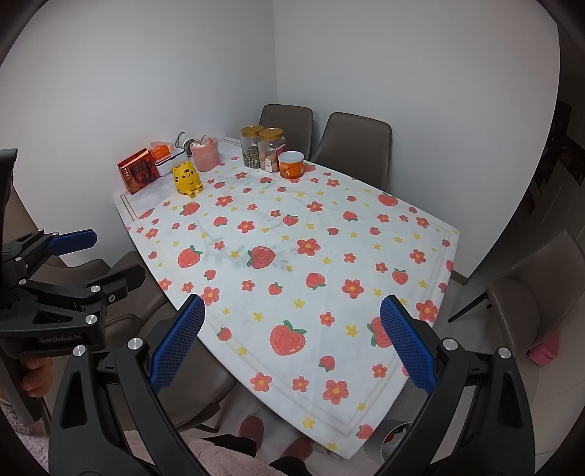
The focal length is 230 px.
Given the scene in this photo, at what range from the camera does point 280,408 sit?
34.5 cm

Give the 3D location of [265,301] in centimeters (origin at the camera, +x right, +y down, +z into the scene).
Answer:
(-6.4, 15.8, 52.0)

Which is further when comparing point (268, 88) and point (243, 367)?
point (268, 88)

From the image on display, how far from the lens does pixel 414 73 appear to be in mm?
768

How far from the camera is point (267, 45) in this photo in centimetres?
109.1

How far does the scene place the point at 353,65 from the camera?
947 mm

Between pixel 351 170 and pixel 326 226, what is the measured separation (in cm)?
69.3

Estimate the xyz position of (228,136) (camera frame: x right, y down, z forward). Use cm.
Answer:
(-40.8, -63.5, 130.9)

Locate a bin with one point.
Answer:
(397, 436)

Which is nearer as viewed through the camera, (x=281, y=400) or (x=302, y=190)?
(x=281, y=400)

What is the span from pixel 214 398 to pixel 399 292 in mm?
674

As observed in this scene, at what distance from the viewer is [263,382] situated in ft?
1.262

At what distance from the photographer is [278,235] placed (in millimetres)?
668

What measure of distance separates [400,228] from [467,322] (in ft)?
3.573

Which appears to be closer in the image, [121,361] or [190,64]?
[121,361]

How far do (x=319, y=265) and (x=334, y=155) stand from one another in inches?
34.71

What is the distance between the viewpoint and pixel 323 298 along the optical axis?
20.46 inches

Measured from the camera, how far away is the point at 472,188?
92.0 cm
